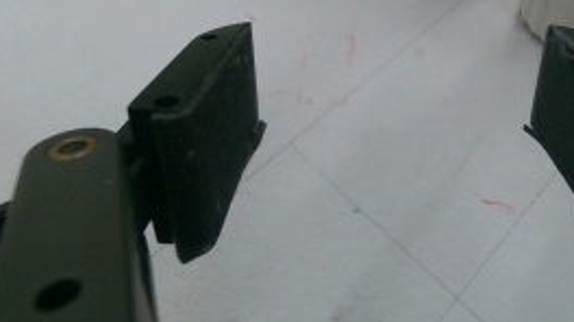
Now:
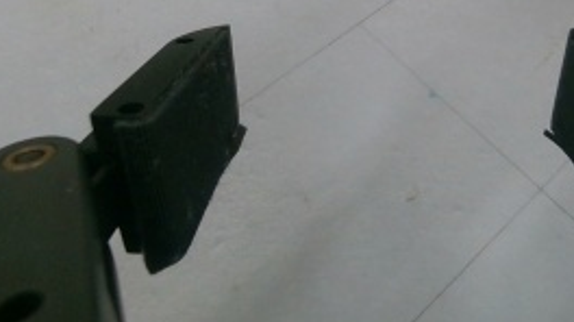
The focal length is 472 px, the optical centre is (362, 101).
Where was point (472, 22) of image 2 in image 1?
[394, 134]
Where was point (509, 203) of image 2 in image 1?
[428, 314]
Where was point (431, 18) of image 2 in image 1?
[356, 133]
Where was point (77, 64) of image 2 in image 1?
hidden
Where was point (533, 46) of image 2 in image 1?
[449, 154]
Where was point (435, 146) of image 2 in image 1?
[359, 262]
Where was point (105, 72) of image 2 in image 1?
hidden
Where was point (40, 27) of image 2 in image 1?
out of view
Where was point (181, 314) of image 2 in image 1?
out of view
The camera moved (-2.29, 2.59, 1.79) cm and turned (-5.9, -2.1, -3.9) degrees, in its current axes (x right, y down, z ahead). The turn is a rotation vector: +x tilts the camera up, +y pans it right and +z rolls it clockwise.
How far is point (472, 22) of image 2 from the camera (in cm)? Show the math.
In image 1: (394, 134)
Lens distortion: small
With the camera's turn undone = (394, 134) rotated by (5.9, 2.1, 3.9) degrees = (411, 88)
Shift in y = 88 - 22 = 66 px
Pixels from centre = 88 - 101 = -13 px
Depth = (focal length * move down - pixels from centre * move ahead) / shift = (472 * 2.59 - (-13) * 1.79) / 66 = (1222.48 - (-23.27)) / 66 = 1245.75 / 66 = 18.9 cm
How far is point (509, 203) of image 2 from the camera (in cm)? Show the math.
In image 1: (428, 314)
Lens distortion: small
With the camera's turn undone = (428, 314) rotated by (5.9, 2.1, 3.9) degrees = (430, 263)
Shift in x = 430 - 509 = -79 px
Pixels from centre = 430 - 362 = 68 px
Depth = (focal length * move right - pixels from centre * move ahead) / shift = (472 * (-2.29) - 68 * 1.79) / (-79) = (-1080.88 - 121.72) / (-79) = -1202.6 / (-79) = 15.2 cm
